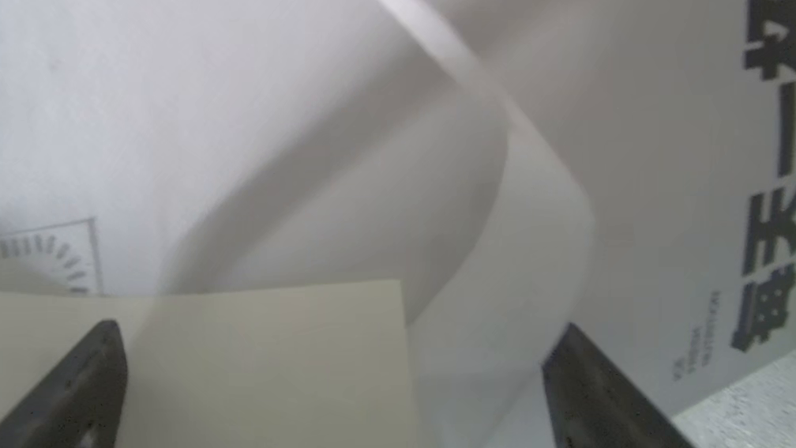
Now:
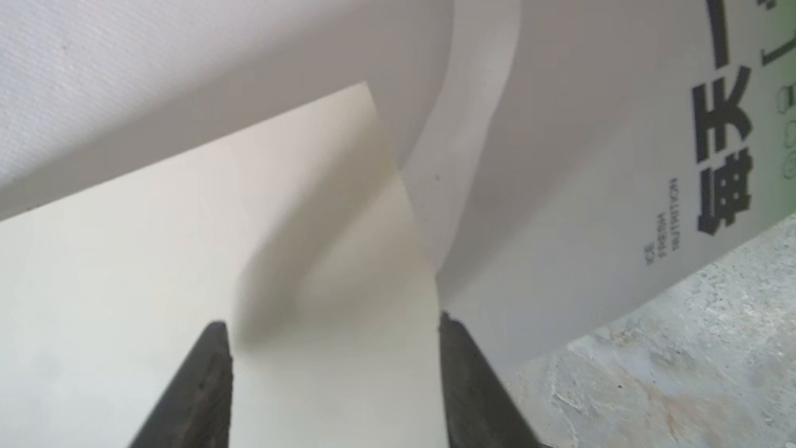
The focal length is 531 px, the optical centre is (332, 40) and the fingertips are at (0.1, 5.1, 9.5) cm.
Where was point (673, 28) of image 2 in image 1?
[738, 127]
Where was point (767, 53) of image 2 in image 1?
out of view
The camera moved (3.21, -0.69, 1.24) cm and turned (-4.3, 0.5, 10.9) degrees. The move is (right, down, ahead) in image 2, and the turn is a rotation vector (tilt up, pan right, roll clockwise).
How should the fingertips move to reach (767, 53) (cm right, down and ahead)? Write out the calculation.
Match in image 1: out of view, so can't triangulate
Depth ~ 14.0 cm
Right of the camera = (x - centre x) * depth / focal length = (767 - 332) * 14.0 / 531 = 11.5 cm
Down from the camera = (y - centre y) * depth / focal length = (53 - 40) * 14.0 / 531 = 0.3 cm
From the fingertips = (right, down, depth) - fingertips = (11.5, 0.3, 14.0) - (0.1, 5.1, 9.5) = (11.4, -4.8, 4.5) cm
Would the fingertips close on that exact spot? no
